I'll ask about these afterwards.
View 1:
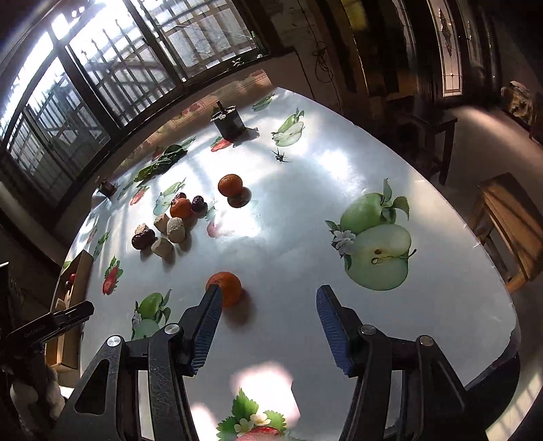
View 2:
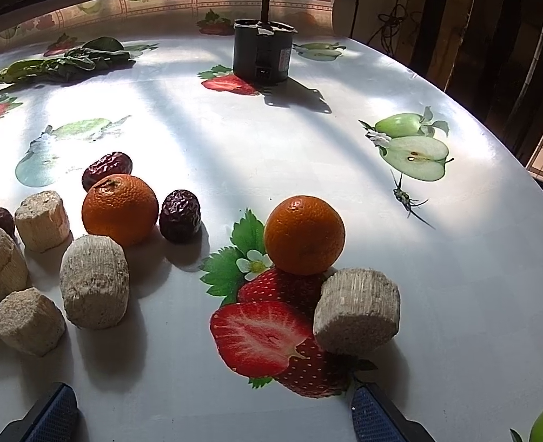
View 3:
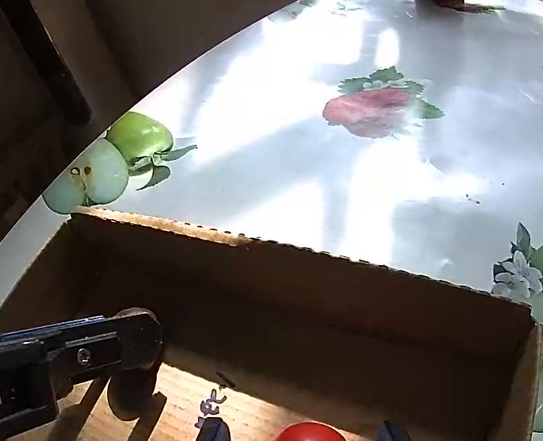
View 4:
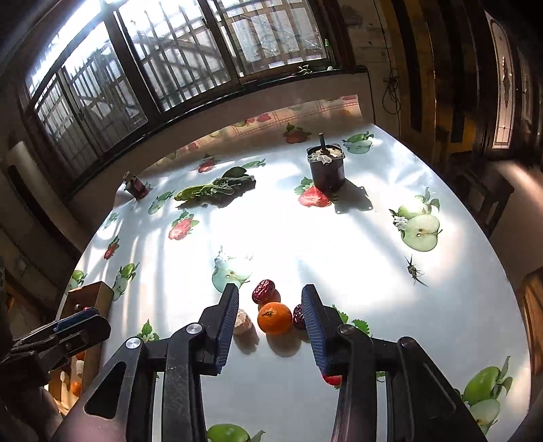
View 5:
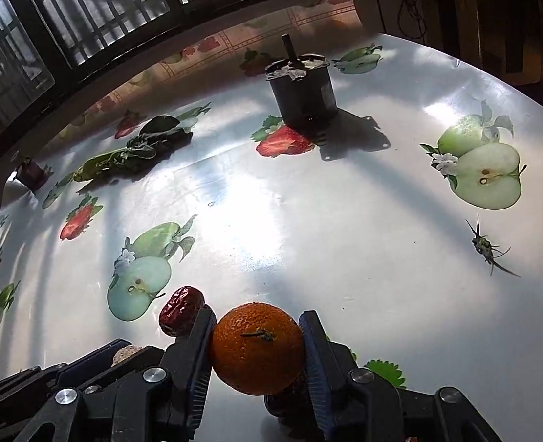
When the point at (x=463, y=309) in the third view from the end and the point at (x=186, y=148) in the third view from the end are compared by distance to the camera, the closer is the point at (x=463, y=309) in the third view from the end.
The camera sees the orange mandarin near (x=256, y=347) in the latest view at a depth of 9.3cm.
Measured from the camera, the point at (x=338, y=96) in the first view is 119.7cm away.
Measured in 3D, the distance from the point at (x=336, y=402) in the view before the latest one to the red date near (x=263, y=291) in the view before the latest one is 14.3cm.
